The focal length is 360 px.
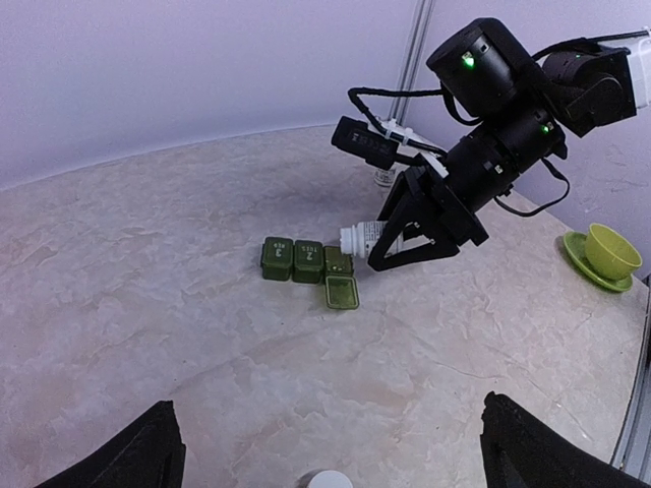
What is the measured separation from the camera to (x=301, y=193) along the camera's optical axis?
48.8 cm

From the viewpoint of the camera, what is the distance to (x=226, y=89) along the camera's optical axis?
585 mm

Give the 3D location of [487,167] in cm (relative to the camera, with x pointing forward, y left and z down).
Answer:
(26.2, -12.8, -6.1)

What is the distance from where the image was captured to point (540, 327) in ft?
1.153

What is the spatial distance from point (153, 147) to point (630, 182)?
90.1 centimetres

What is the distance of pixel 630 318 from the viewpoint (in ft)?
1.280

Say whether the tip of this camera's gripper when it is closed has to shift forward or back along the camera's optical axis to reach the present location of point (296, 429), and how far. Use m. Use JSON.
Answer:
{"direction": "forward", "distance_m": 0.135}

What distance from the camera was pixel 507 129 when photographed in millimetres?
252

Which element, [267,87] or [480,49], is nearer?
[480,49]

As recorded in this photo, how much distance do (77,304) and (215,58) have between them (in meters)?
0.455

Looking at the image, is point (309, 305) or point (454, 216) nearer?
point (454, 216)

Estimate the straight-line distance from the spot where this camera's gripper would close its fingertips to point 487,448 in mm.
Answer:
48

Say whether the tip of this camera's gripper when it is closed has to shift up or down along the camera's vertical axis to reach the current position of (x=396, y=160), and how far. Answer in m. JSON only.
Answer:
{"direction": "up", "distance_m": 0.119}

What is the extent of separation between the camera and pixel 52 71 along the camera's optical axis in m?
0.368

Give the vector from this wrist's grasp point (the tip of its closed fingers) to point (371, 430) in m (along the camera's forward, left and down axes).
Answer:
(0.143, -0.032, 0.085)

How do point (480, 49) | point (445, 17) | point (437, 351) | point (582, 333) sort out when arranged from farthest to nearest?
point (445, 17)
point (582, 333)
point (437, 351)
point (480, 49)

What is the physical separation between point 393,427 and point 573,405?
0.194m

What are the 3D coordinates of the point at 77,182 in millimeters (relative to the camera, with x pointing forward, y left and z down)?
(420, 353, -88)

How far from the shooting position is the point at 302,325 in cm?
30.6

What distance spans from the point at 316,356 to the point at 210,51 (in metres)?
0.511

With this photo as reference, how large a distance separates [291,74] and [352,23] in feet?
0.599

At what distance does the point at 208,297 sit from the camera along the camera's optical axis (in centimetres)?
31.1

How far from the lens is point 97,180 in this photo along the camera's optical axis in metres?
0.431

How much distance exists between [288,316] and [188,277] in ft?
0.343

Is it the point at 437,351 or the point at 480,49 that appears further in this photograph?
the point at 437,351

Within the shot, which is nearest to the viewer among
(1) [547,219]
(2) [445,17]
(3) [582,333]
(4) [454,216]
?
(4) [454,216]

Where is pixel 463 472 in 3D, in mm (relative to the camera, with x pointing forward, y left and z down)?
(215, -101, 168)
